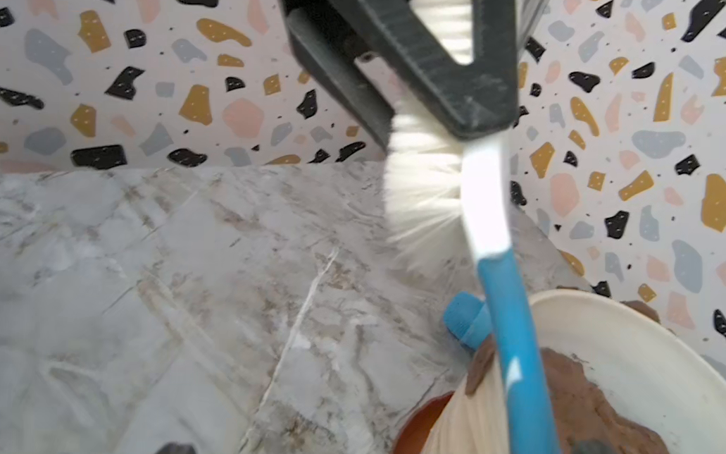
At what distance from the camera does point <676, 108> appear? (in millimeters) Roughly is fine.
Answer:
572
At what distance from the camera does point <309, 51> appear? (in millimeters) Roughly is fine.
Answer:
151
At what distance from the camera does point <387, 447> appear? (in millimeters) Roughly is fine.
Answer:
413
